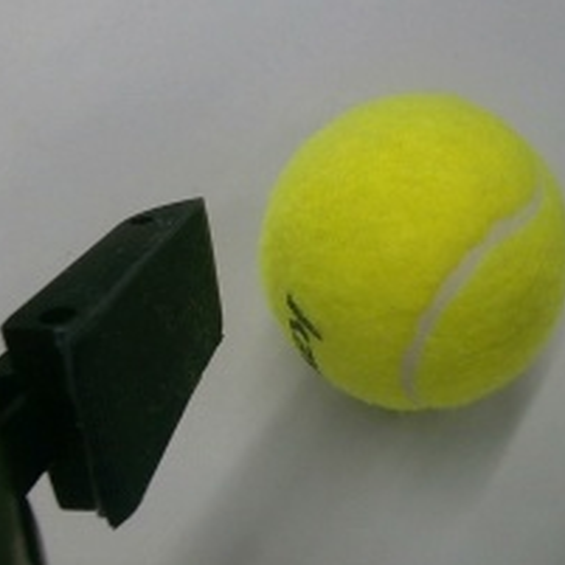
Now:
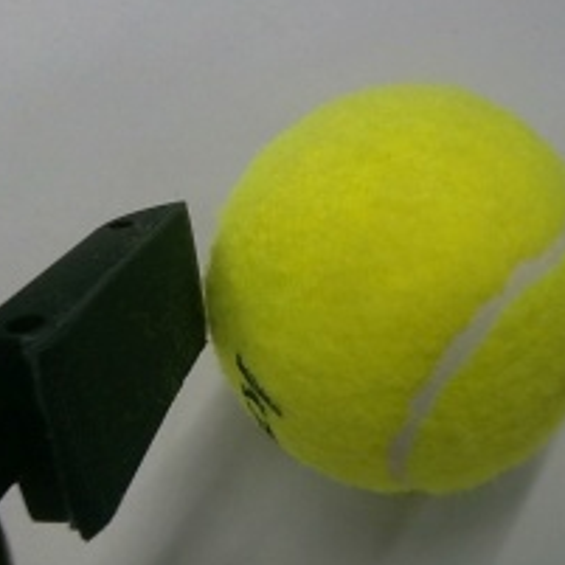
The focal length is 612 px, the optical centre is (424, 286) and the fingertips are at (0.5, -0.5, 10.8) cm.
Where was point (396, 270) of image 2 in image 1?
[407, 225]
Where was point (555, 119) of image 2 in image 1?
[541, 132]
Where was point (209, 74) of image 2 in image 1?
[248, 92]
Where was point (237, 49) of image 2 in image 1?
[272, 71]
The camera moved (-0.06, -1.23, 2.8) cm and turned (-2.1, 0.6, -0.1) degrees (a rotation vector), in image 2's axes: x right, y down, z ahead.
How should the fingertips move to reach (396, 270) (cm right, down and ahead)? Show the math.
Match in image 1: (407, 225)
Lens distortion: small
Corrected for the turn = (407, 225) rotated by (2.1, -0.6, 0.1) degrees = (401, 202)
Parallax in y = 202 − 270 = -68 px
Pixels from centre = 202 − 286 = -84 px
Depth = (focal length × move down − pixels from centre × move ahead) ÷ parallax = (612 × (-1.23) − (-84) × 2.8) ÷ (-68) = (-752.76 − (-235.2)) ÷ (-68) = -517.56 ÷ (-68) = 7.6 cm
Right of the camera = (x − centre x) × depth ÷ focal length = (396 − 424) × 7.6 ÷ 612 = -0.3 cm
Down from the camera = (y − centre y) × depth ÷ focal length = (270 − 286) × 7.6 ÷ 612 = -0.2 cm
From the fingertips = (right, down, depth) − fingertips = (-0.3, -0.2, 7.6) − (0.5, -0.5, 10.8) = (-0.8, 0.3, -3.2) cm
Is that point where the fingertips would close? maybe
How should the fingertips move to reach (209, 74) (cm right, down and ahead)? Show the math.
Match in image 1: (248, 92)
Lens distortion: small
Corrected for the turn = (248, 92) rotated by (2.1, -0.6, 0.1) degrees = (239, 66)
Parallax in x = 239 − 209 = 30 px
Pixels from centre = 239 − 424 = -185 px
Depth = (focal length × move right − pixels from centre × move ahead) ÷ parallax = (612 × (-0.06) − (-185) × 2.8) ÷ 30 = (-36.72 − (-518)) ÷ 30 = 481.28 ÷ 30 = 16.0 cm
Right of the camera = (x − centre x) × depth ÷ focal length = (209 − 424) × 16.0 ÷ 612 = -5.6 cm
Down from the camera = (y − centre y) × depth ÷ focal length = (74 − 286) × 16.0 ÷ 612 = -5.5 cm
From the fingertips = (right, down, depth) − fingertips = (-5.6, -5.5, 16.0) − (0.5, -0.5, 10.8) = (-6.1, -5.0, 5.2) cm
Is that point where the fingertips would close? no
